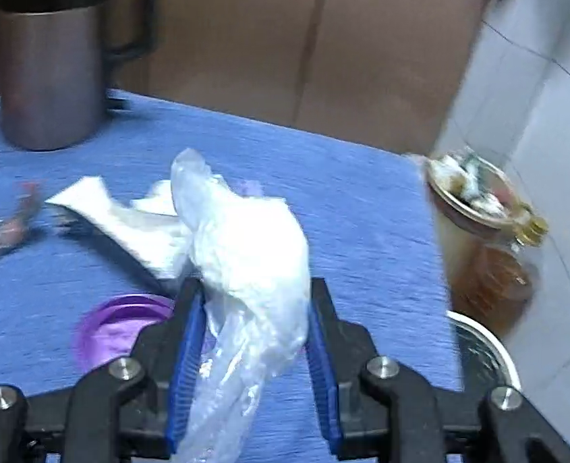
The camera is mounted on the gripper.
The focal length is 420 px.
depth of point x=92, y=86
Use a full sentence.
The distance between the lens and point x=92, y=86 is 410 millimeters.
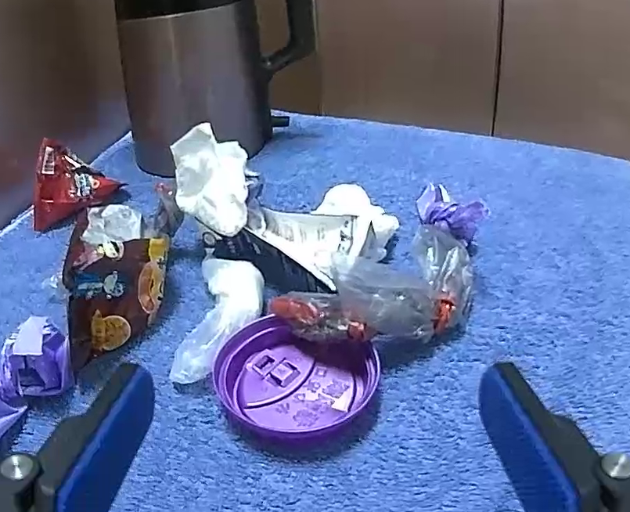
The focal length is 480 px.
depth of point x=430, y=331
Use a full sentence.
The distance between the lens and point x=430, y=331 is 261 millimeters.
